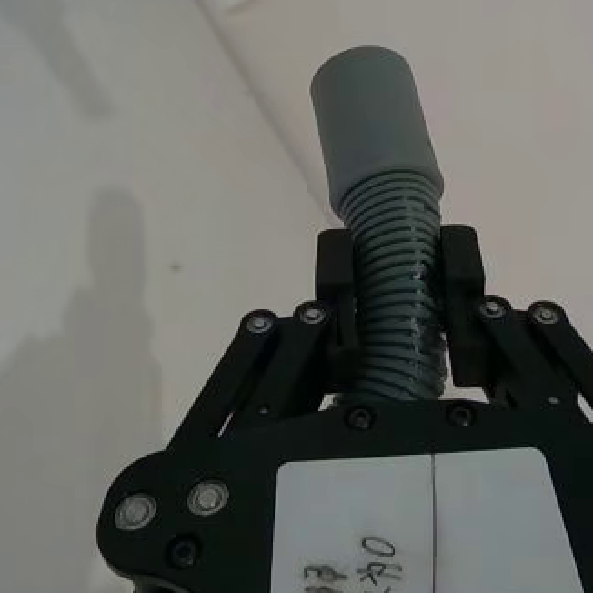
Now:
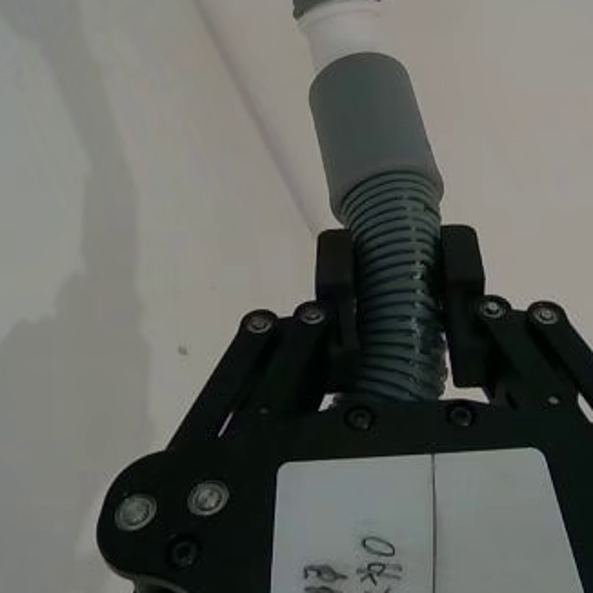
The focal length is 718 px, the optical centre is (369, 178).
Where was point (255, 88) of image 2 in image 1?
[180, 38]
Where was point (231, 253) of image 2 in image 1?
[181, 189]
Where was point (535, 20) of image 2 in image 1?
out of view
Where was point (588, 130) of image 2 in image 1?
[499, 17]
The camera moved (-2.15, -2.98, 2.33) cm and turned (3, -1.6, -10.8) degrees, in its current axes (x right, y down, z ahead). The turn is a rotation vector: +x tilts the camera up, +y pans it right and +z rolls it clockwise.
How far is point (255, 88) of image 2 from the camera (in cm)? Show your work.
Same point in image 1: (180, 38)
Lens distortion: small
Without the rotation = (180, 38) rotated by (-3, 1.6, 10.8) degrees = (228, 47)
Shift in y = 47 - 88 = -41 px
Pixels from centre = 47 - 178 = -131 px
Depth = (focal length * move down - pixels from centre * move ahead) / shift = (718 * (-2.98) - (-131) * 2.33) / (-41) = (-2139.64 - (-305.23)) / (-41) = -1834.41 / (-41) = 44.7 cm
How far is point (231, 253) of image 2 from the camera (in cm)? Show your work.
Same point in image 1: (181, 189)
Lens distortion: small
Without the rotation = (181, 189) rotated by (-3, 1.6, 10.8) degrees = (200, 193)
Shift in y = 193 - 253 = -60 px
Pixels from centre = 193 - 178 = 15 px
Depth = (focal length * move down - pixels from centre * move ahead) / shift = (718 * (-2.98) - 15 * 2.33) / (-60) = (-2139.64 - 34.95) / (-60) = -2174.59 / (-60) = 36.2 cm
